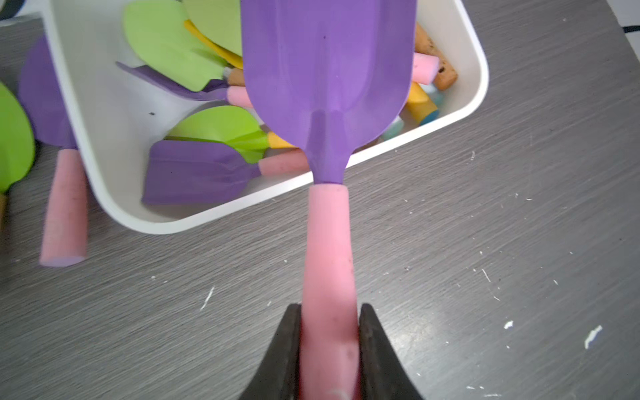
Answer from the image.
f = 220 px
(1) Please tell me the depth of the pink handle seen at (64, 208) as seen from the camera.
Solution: Somewhere near 19.4 centimeters.
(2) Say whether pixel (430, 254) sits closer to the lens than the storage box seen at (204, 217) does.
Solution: No
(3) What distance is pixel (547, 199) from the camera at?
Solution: The depth is 28.9 centimeters.
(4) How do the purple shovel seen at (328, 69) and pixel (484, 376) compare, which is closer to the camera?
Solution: the purple shovel seen at (328, 69)
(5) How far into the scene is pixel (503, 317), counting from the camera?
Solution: Its depth is about 26.1 centimeters.
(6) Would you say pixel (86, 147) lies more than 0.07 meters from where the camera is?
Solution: Yes
